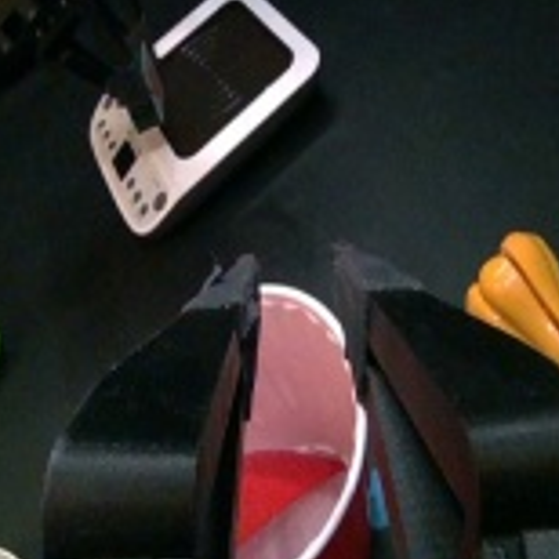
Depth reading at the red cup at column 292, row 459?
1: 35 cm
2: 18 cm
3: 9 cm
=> 1
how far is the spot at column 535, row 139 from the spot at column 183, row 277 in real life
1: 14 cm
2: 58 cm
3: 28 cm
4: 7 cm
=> 3
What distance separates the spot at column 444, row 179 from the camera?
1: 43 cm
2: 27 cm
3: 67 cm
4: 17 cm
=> 1
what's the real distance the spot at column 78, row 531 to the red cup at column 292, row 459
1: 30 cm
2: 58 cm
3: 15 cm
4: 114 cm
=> 1
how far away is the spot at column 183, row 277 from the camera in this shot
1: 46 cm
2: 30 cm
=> 1
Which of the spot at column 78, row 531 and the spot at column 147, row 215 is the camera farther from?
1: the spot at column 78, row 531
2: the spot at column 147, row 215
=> 2
